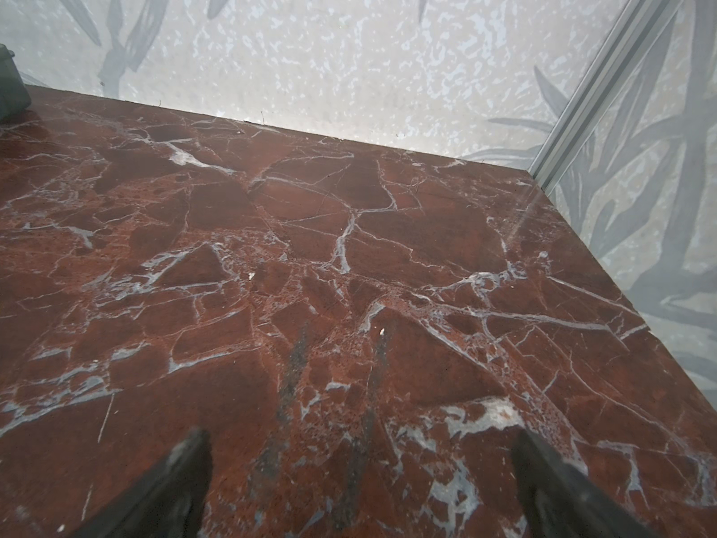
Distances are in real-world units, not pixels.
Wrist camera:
Euclidean point (376, 71)–point (151, 416) = 406 mm
nearer to lens (point (146, 61) / point (434, 407)) = point (434, 407)
true distance point (434, 407) to point (292, 401) = 84 mm
point (292, 401) observed depth = 169 mm
camera-nearest of point (220, 127) and point (151, 416) = point (151, 416)
distance camera to point (376, 71) = 389 mm
point (485, 316) range from camera = 239 mm
